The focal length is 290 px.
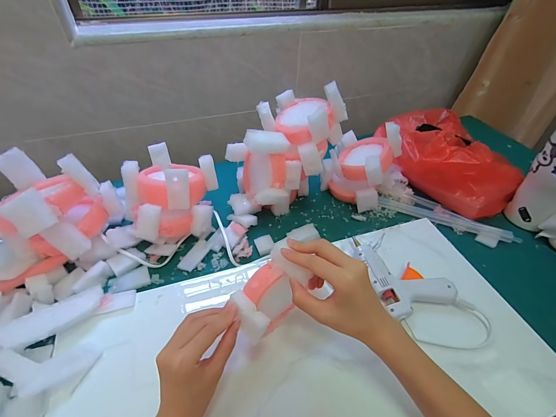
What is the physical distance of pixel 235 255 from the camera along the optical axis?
1.548 feet

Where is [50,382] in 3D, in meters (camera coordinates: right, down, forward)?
(-0.245, 0.187, 0.317)

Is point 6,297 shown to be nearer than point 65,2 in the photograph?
Yes

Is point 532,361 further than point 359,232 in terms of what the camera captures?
No

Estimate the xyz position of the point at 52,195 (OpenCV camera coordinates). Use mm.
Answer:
(-282, -17, 368)

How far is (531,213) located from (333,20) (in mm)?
575

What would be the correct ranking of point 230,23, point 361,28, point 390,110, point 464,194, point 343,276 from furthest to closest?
point 390,110, point 361,28, point 230,23, point 464,194, point 343,276

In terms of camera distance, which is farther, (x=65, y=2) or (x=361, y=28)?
(x=361, y=28)

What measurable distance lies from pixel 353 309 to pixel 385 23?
2.401 feet

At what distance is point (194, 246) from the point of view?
479mm

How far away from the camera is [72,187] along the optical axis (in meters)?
0.396

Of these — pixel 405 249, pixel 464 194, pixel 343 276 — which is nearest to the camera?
pixel 343 276

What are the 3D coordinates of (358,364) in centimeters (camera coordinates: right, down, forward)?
(9.8, 19.0, 35.9)

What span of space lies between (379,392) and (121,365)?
0.306 meters

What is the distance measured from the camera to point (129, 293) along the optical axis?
0.412 m

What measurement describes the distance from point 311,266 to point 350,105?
0.676 m

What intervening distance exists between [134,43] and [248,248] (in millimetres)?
451

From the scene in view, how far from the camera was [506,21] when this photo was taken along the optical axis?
2.589 feet

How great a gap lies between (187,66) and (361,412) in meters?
0.671

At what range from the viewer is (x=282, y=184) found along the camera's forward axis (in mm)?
471

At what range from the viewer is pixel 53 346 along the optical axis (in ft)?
1.196

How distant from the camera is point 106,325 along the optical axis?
380 mm

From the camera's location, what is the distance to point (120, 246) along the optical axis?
45.1 cm
